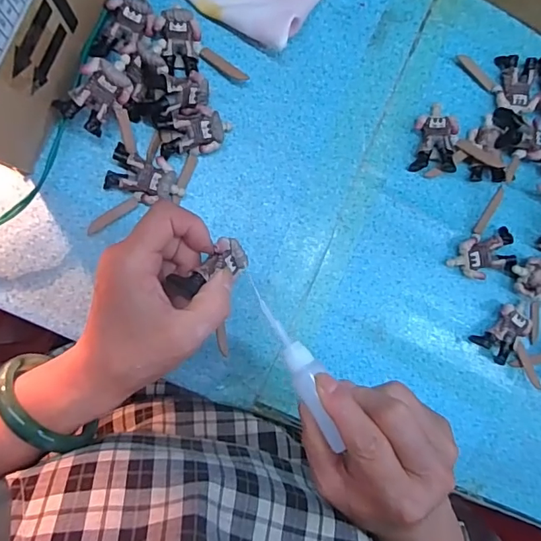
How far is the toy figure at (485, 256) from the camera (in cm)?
42.7
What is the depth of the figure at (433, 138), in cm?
41.7
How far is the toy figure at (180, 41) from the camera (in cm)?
37.7
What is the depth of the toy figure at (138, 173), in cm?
37.8
